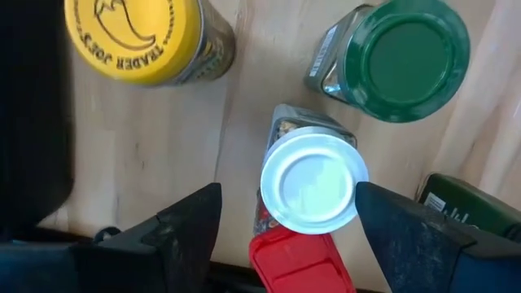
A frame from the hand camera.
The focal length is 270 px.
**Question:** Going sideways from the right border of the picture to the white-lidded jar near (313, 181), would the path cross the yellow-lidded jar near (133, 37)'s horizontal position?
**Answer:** No

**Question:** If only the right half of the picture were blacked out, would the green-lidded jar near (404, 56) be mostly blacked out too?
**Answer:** Yes

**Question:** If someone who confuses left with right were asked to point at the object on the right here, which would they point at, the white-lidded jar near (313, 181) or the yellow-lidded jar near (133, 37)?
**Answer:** The yellow-lidded jar

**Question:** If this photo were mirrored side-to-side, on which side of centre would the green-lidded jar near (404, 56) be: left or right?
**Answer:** Left

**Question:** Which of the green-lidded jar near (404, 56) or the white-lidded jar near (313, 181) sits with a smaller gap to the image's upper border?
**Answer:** The green-lidded jar

